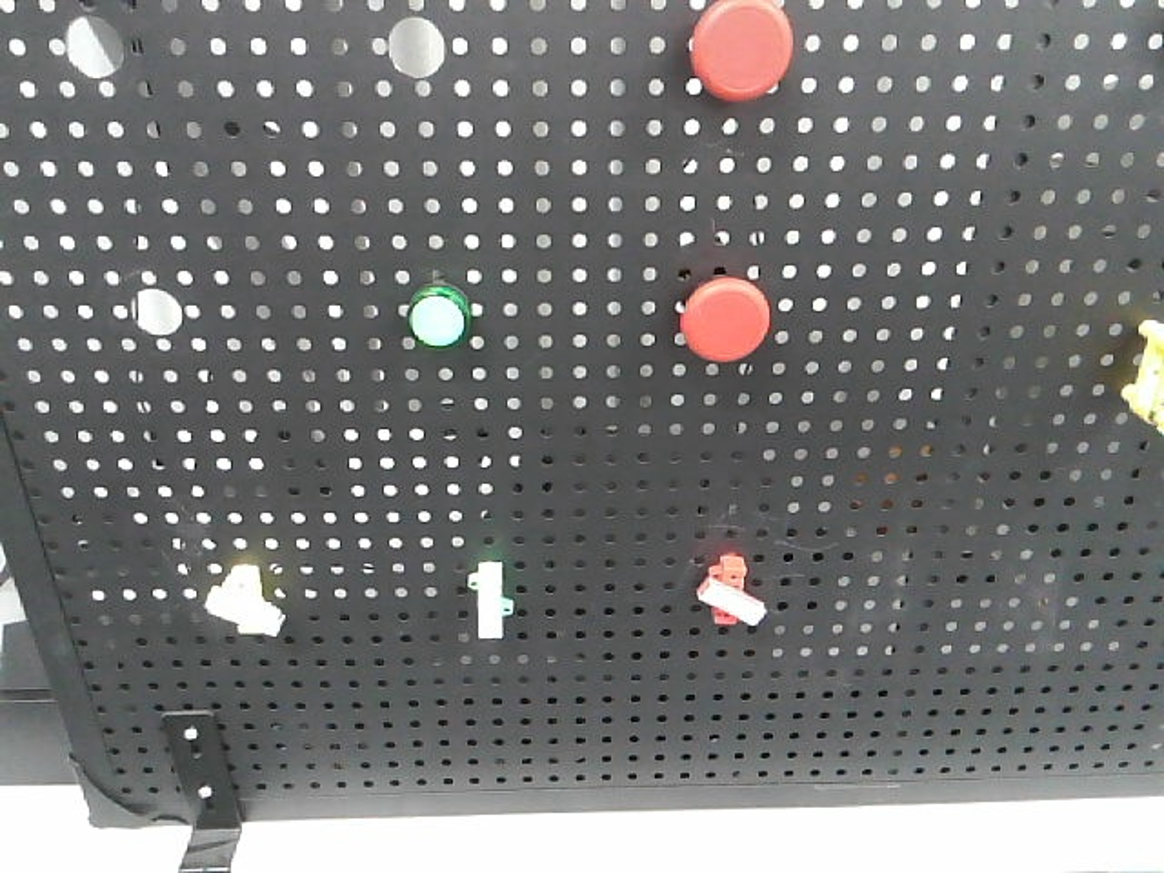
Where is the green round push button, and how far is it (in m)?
(439, 315), 0.394 m
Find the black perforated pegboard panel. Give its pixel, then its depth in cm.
(399, 393), 42.2 cm
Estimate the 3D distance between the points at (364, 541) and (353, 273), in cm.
14.1
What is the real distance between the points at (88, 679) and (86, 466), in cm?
14.0
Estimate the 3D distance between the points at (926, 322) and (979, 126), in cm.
8.8
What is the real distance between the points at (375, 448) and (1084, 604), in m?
0.39
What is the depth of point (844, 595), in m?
0.49
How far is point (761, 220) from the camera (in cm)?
39.3
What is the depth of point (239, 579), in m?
0.47
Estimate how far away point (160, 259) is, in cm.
39.5
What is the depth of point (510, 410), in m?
0.43
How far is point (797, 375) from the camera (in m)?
0.43
